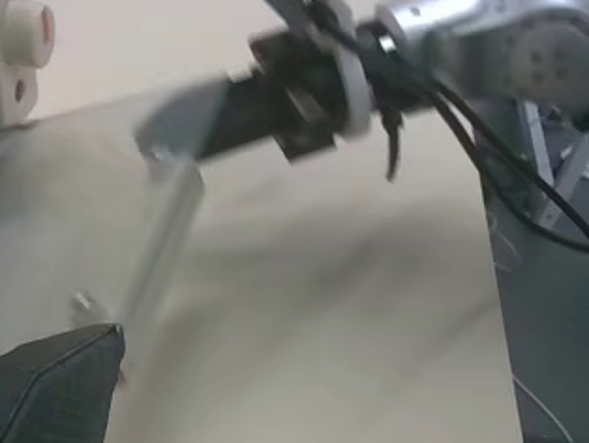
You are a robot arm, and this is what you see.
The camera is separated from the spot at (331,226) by 422 mm.
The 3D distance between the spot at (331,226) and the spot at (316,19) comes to 124 mm.
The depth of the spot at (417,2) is 369 mm.
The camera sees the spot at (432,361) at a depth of 359 mm.
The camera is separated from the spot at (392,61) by 359 mm.
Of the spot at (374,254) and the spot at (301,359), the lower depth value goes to the spot at (301,359).
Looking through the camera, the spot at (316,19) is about 339 mm away.
